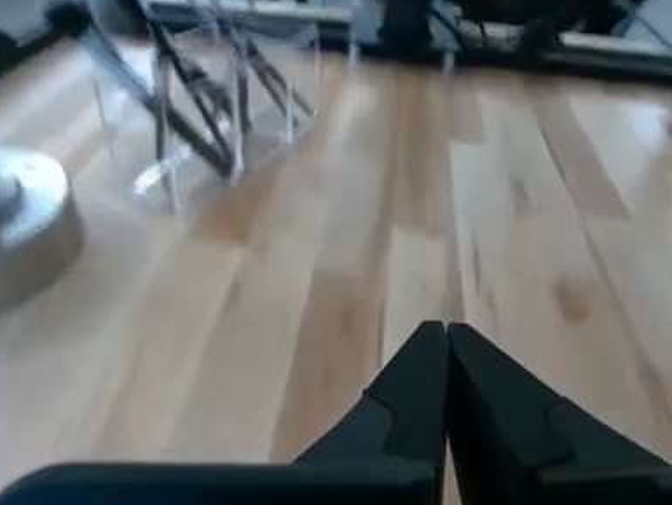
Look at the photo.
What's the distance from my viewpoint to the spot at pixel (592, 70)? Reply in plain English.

From the viewpoint of this photo, the spot at pixel (592, 70) is 64 cm away.

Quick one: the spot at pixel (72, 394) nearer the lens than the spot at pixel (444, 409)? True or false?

false

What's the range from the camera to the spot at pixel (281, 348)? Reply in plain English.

The distance from the camera to the spot at pixel (281, 348) comes out to 29 cm.

